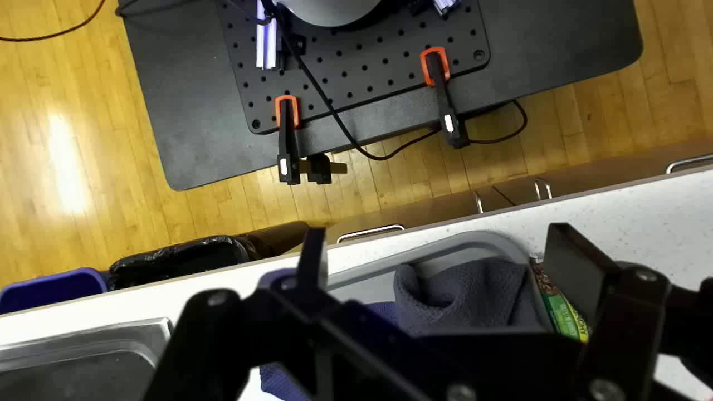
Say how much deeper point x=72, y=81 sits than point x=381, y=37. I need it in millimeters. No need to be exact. 1097
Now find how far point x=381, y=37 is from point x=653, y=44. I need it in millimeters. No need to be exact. 1036
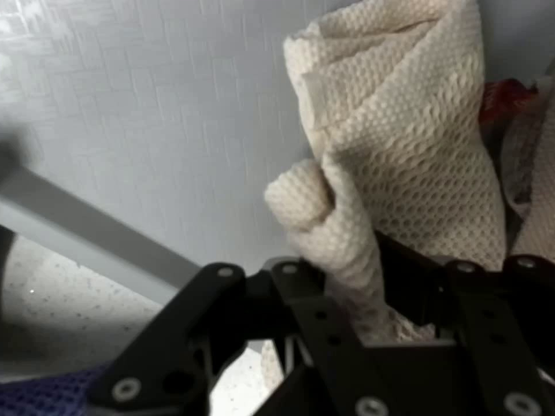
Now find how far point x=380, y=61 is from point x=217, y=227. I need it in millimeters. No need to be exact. 104
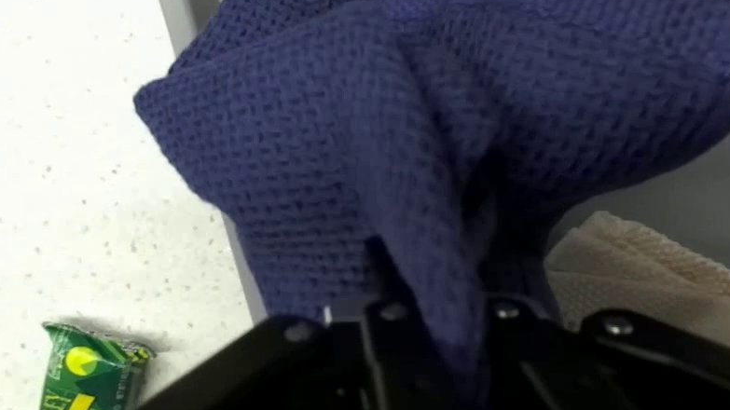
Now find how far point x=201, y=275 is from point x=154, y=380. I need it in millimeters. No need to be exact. 64
